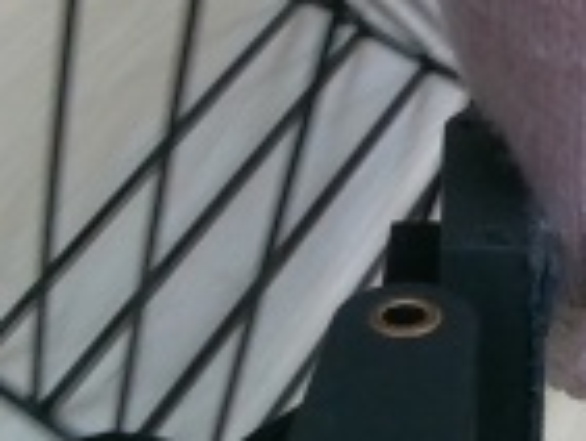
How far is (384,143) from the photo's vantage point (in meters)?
0.36

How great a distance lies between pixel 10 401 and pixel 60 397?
1.5 centimetres

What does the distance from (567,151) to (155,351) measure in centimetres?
26.5

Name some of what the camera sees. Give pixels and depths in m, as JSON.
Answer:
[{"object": "rack", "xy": [180, 180], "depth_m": 0.357}]

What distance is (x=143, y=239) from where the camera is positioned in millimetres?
350

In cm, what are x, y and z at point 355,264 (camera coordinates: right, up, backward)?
(2.4, -1.6, -33.7)

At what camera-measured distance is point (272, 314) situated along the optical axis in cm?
33.3

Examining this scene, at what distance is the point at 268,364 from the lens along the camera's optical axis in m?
0.33

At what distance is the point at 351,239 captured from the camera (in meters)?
0.34

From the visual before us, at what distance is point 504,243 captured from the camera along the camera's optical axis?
0.08 meters

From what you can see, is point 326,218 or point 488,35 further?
point 326,218

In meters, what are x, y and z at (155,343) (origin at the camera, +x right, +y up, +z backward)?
(-0.045, -0.041, -0.334)

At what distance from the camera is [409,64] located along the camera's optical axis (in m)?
0.37

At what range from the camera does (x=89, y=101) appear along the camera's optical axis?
37.7 cm

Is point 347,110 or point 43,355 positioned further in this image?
point 347,110

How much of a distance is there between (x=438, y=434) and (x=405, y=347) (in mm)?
11

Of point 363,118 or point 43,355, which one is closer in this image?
point 43,355

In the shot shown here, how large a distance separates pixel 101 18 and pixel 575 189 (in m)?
0.34
